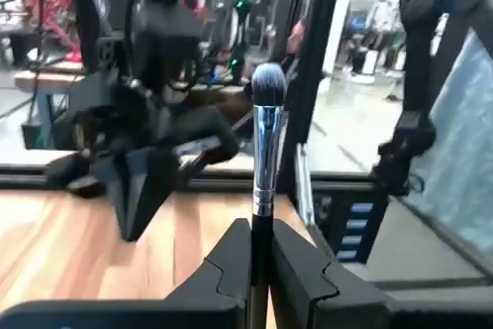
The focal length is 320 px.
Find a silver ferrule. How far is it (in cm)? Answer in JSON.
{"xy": [267, 114], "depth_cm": 8.3}
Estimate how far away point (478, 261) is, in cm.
191.3
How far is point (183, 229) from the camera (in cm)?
53.6
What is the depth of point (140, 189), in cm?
28.6
